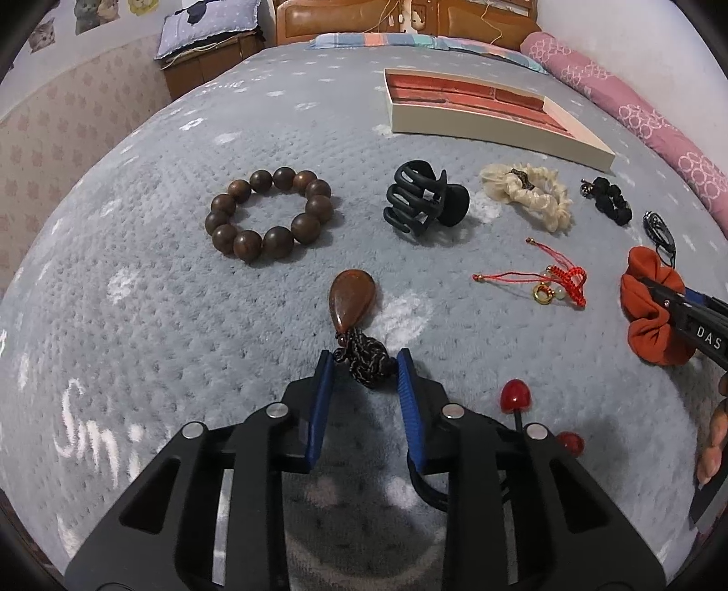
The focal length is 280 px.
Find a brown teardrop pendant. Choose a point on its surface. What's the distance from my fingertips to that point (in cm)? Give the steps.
Where the fingertips would meet: pixel (363, 363), depth ~ 13.1 cm
Brown teardrop pendant: pixel (351, 298), depth ~ 13.9 cm
Ahead = object depth - fingertip depth = 13.9 - 13.1 = 0.8 cm
Right of the fingertips ~ -0.6 cm
Down from the fingertips ~ -3.1 cm
Distance = sqrt(ahead**2 + right**2 + down**2) = sqrt(0.8**2 + (-0.6)**2 + (-3.1)**2) = 3.3 cm
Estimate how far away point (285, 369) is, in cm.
12.2
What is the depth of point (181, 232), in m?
0.179
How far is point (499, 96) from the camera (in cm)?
38.6
